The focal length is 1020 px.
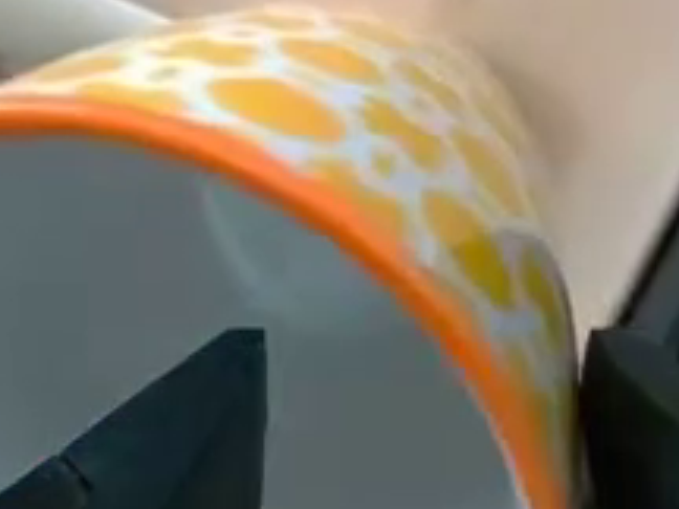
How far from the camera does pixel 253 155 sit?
7.8 centimetres

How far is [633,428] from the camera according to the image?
0.299 feet

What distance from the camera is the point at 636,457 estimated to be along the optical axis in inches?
3.57

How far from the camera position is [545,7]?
0.561 feet

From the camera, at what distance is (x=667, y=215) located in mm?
180

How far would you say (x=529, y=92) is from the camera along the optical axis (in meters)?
0.177

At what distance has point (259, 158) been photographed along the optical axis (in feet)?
0.256

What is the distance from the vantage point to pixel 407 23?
17.8 cm
